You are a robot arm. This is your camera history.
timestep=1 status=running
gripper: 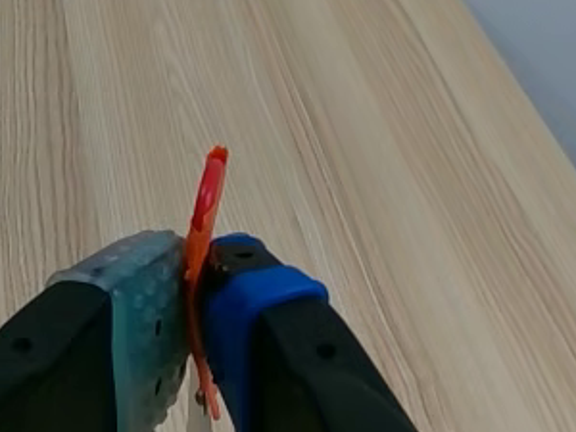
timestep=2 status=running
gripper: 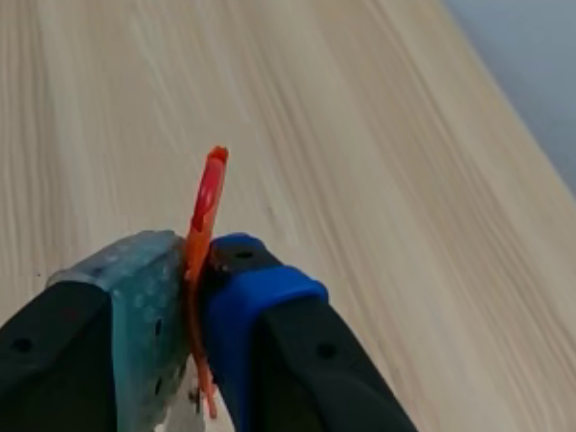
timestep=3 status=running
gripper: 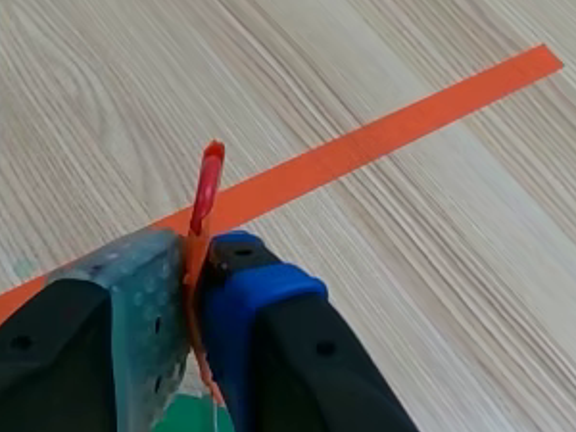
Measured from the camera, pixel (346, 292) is 0.336 m away.
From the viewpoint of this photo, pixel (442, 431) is 0.309 m away.
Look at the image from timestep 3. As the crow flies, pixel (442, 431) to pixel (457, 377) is 0.026 m.
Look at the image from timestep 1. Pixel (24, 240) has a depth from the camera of 0.491 m.
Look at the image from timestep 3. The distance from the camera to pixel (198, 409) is 0.264 m.
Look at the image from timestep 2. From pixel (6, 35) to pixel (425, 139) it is 0.357 m.
